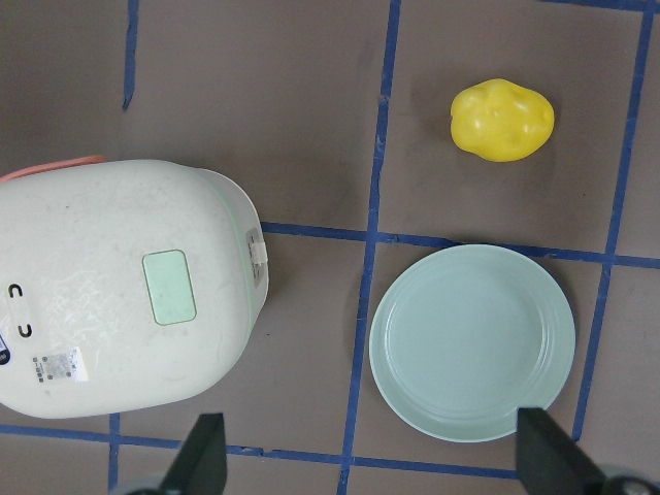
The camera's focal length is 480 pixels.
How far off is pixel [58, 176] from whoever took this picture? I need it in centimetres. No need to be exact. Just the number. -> 29
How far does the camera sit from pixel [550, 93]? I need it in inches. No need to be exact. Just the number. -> 18
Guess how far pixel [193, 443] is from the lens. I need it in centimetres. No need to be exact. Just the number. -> 13
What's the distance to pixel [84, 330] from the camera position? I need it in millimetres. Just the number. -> 290
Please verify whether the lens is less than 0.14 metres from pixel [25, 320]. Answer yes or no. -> No.
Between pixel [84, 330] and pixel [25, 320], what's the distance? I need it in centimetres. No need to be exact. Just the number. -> 4
